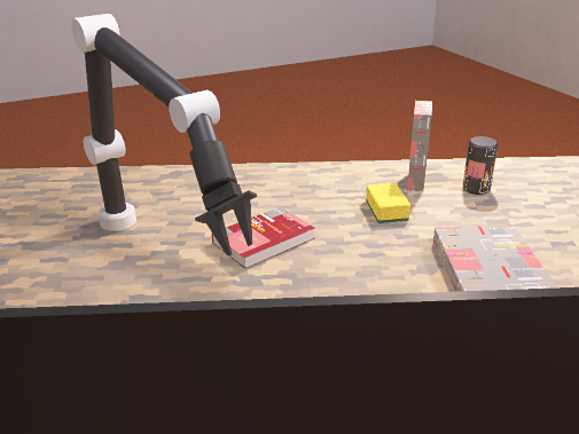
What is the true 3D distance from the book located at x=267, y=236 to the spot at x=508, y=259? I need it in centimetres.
46
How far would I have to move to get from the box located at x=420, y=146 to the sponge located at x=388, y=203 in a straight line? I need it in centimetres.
17
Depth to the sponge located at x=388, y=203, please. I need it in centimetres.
127
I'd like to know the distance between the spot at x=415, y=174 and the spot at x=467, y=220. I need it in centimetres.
17
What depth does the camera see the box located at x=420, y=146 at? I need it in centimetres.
135
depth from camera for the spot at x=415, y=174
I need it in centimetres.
138
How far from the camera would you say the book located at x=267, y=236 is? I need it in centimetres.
119
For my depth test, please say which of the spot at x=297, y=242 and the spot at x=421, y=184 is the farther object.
spot at x=421, y=184
